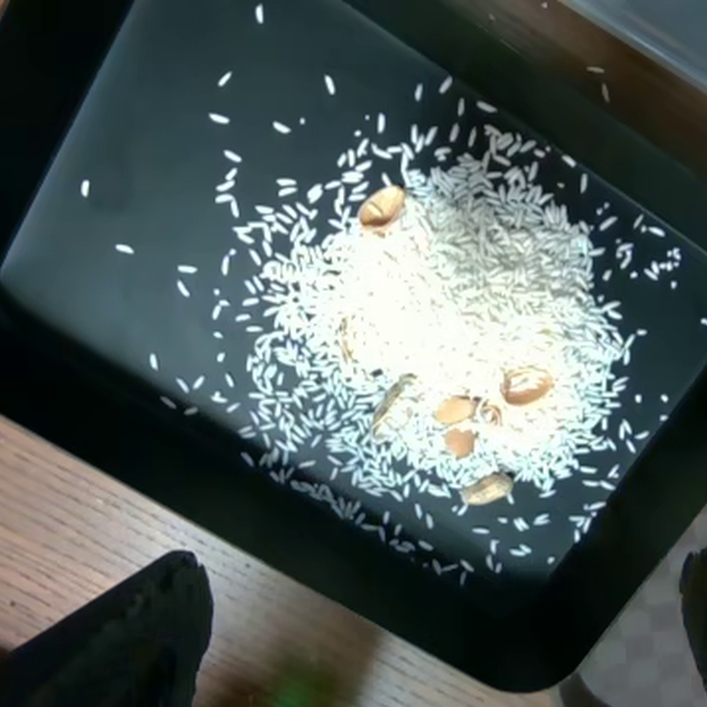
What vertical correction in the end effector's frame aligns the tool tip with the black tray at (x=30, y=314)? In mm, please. down: 20 mm
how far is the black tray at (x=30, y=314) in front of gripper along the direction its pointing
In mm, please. 153 mm
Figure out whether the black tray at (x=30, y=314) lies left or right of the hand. left
